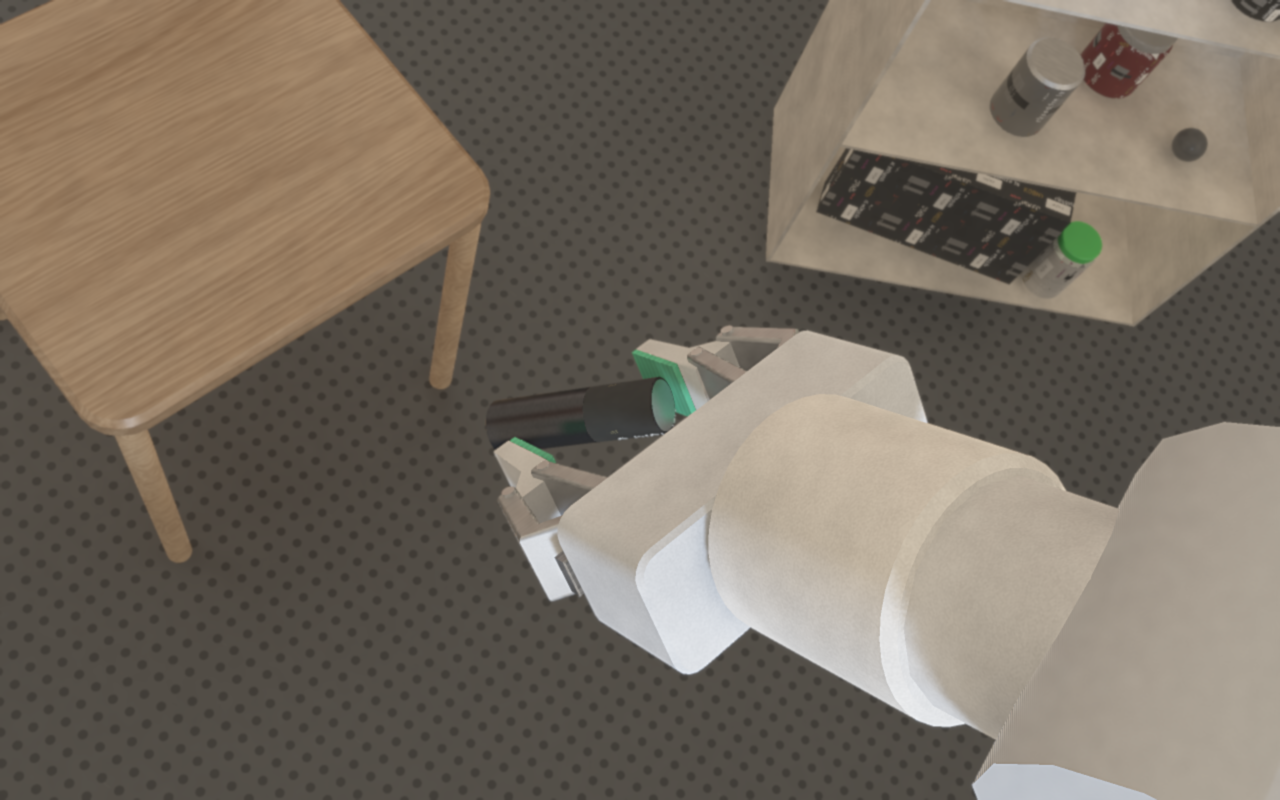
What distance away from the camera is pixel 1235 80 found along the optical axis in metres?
1.79

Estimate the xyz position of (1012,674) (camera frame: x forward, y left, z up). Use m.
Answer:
(0.306, -0.084, -0.062)

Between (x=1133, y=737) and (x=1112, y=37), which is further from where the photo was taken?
(x=1112, y=37)

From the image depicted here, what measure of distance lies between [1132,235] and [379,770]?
1317 mm

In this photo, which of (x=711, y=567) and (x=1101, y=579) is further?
(x=711, y=567)

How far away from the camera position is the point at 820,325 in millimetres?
1882

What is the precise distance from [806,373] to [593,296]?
141.1 cm

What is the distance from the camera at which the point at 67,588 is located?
1.55m

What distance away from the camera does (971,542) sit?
0.32 metres

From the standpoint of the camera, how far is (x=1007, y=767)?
27.6 cm

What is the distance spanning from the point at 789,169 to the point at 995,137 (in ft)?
0.95

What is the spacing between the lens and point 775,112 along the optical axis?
199.1 cm

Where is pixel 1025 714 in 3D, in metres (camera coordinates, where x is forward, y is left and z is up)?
(0.282, -0.080, -0.065)

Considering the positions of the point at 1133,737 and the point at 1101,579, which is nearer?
the point at 1133,737

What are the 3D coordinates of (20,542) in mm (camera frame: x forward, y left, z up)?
(1562, 713, -164)

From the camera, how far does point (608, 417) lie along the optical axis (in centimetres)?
48.9

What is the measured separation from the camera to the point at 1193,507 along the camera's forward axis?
0.29m

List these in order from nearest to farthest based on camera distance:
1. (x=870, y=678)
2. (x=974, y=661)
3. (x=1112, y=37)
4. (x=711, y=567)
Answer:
1. (x=974, y=661)
2. (x=870, y=678)
3. (x=711, y=567)
4. (x=1112, y=37)

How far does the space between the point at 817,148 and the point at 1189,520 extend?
1.48 meters

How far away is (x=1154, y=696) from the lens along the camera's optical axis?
261 millimetres

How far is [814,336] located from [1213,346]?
1.75m

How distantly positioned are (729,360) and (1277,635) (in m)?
0.25

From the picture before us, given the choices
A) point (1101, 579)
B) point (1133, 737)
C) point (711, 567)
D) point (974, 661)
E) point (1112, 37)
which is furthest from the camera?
point (1112, 37)
